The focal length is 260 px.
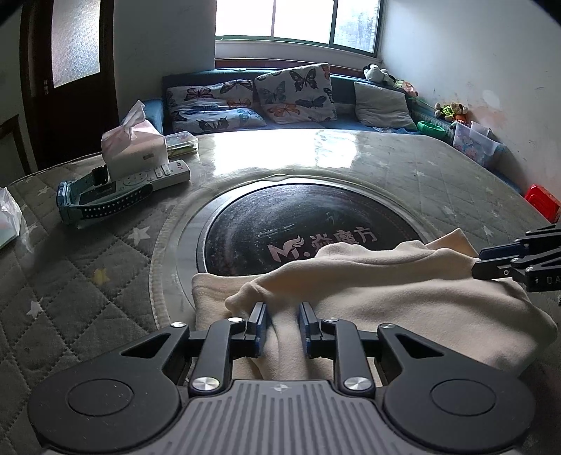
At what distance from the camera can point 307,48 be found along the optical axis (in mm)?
2129

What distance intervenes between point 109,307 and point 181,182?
187 millimetres

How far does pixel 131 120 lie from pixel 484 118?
2524 mm

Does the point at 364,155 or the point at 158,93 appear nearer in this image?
the point at 364,155

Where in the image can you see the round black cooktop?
(280, 217)

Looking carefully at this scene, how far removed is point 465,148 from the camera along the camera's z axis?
164.1 centimetres

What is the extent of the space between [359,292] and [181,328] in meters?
0.129

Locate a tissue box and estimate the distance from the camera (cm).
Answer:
[135, 150], 26.8 cm

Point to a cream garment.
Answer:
[385, 290]

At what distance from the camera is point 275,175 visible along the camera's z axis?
332 mm

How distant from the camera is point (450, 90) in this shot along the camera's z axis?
1757 mm

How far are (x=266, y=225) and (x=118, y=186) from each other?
186 millimetres

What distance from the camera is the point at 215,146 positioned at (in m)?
0.395

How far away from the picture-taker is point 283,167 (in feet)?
1.158

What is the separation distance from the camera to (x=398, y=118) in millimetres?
1929

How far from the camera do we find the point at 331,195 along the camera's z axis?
30.8 cm

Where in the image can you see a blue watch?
[94, 203]

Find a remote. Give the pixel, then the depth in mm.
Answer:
[154,176], 275 mm

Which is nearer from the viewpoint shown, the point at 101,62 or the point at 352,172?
the point at 352,172

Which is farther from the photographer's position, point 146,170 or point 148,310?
point 146,170

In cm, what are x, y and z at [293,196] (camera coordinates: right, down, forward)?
(1.3, -5.9, 29.6)

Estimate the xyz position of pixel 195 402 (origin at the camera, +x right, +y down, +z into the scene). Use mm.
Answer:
(-21, 38, 53)
